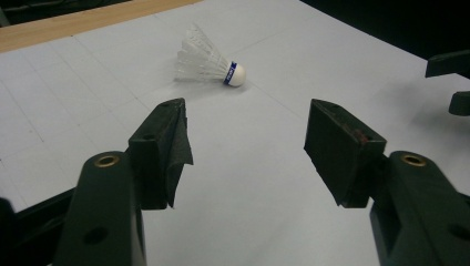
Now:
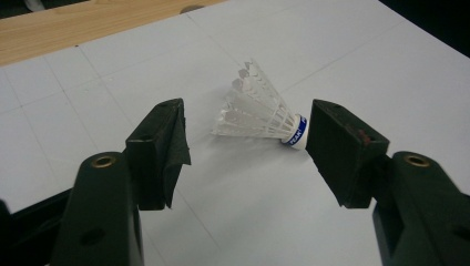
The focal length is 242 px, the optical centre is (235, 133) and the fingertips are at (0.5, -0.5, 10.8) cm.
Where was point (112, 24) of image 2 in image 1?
[97, 26]
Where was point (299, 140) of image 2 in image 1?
[233, 75]
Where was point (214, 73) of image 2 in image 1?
[174, 48]
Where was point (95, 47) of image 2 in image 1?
[86, 35]
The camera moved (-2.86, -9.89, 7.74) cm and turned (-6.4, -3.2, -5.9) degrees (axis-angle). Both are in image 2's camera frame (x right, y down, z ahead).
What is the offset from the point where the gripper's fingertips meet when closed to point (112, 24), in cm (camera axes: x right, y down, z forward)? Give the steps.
Same point in image 1: (97, 26)
Lens distortion: small
Without the rotation = (97, 26) rotated by (6.4, 3.2, 5.9) degrees = (120, -18)
Parallax in y = -18 - 24 = -42 px
Pixels from centre = -18 - 133 = -151 px
Depth = (focal length × move down - pixels from centre × move ahead) / parallax = (242 × (-9.89) - (-151) × 7.74) / (-42) = (-2393.38 - (-1168.74)) / (-42) = -1224.64 / (-42) = 29.2 cm
Right of the camera ≈ -15.0 cm
Down from the camera ≈ -13.3 cm
From the fingertips = (right, down, depth) - fingertips = (-15.0, -13.3, 29.2) - (0.5, -0.5, 10.8) = (-15.5, -12.8, 18.4) cm
Between the fingers? no
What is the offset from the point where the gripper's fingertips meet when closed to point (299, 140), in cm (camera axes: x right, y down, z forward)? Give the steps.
Same point in image 1: (233, 75)
Lens distortion: small
Without the rotation = (233, 75) rotated by (6.4, 3.2, 5.9) degrees = (254, 46)
Parallax in y = 46 - 140 = -94 px
Pixels from centre = 46 - 133 = -87 px
Depth = (focal length × move down - pixels from centre × move ahead) / parallax = (242 × (-9.89) - (-87) × 7.74) / (-94) = (-2393.38 - (-673.38)) / (-94) = -1720 / (-94) = 18.3 cm
Right of the camera = (x - centre x) × depth / focal length = (299 - 235) × 18.3 / 242 = 4.8 cm
Down from the camera = (y - centre y) × depth / focal length = (140 - 133) × 18.3 / 242 = 0.5 cm
From the fingertips = (right, down, depth) - fingertips = (4.8, 0.5, 18.3) - (0.5, -0.5, 10.8) = (4.3, 1.0, 7.5) cm
Between the fingers? no
